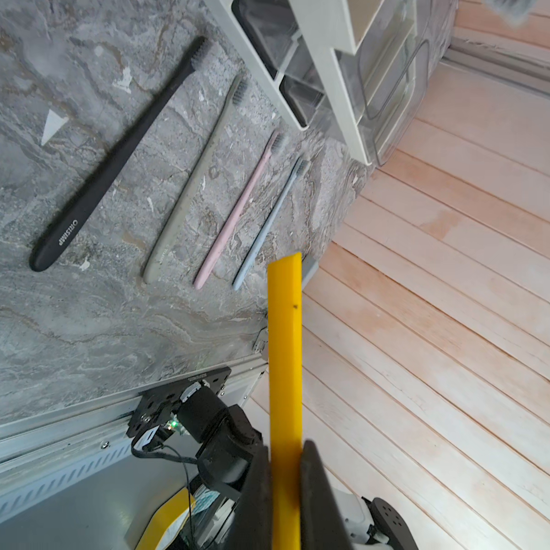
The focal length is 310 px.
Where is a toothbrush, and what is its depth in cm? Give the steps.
Location: (240, 86)
Edge pixels: (146, 281), (243, 80)
Apparent size = sqrt((243 - 146)**2 + (281 - 80)**2) = 223 px
Real size ~ 17.9 cm
Depth = focal length * real size / apparent size = 310 * 17.9 / 223 = 24.9 cm
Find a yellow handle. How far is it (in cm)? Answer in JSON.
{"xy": [286, 299], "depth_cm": 8.4}
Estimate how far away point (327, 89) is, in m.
0.198
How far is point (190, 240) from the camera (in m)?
0.308
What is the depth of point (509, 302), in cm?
60.3
